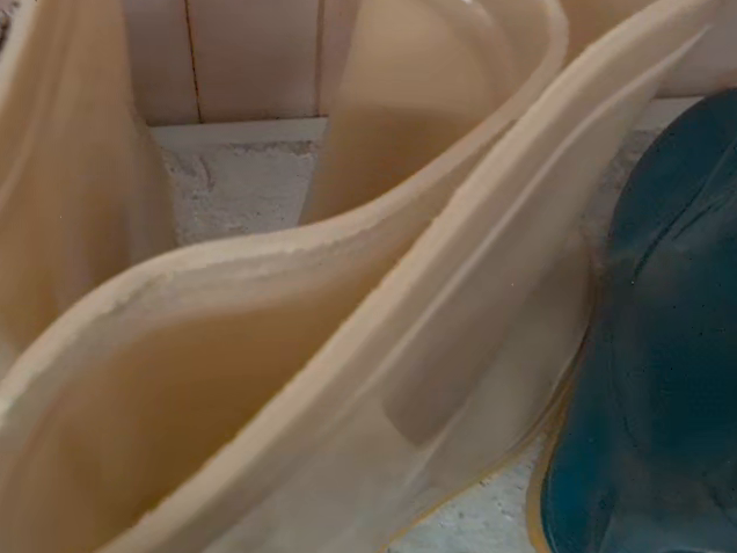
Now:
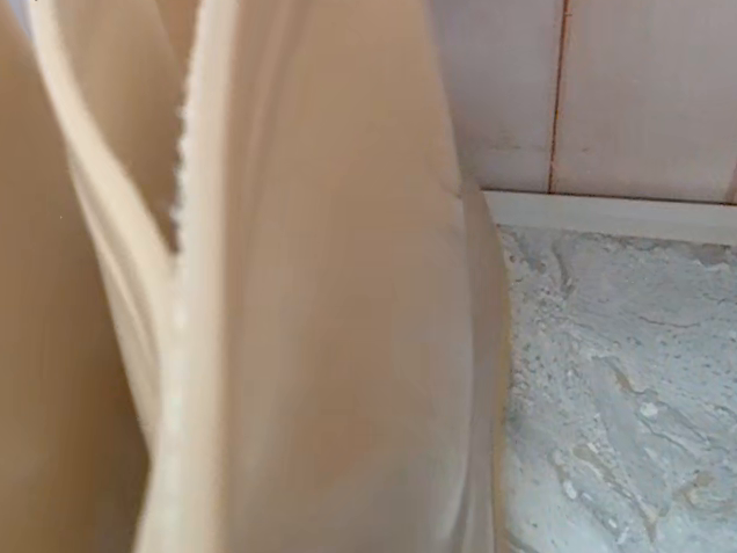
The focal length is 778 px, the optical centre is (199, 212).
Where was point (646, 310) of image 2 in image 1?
[263, 191]
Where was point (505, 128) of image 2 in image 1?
[161, 72]
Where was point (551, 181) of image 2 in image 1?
[198, 112]
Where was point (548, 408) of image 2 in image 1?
hidden
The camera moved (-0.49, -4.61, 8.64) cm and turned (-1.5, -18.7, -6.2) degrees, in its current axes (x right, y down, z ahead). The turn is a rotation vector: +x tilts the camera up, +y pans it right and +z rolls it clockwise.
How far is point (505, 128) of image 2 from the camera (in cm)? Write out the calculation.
Same point in image 1: (161, 72)
Lens distortion: small, but non-square pixels can throw off triangulation
Estimated depth: about 34.7 cm
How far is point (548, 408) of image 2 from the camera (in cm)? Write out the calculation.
Same point in image 1: hidden, so can't triangulate
Estimated depth: about 29.5 cm
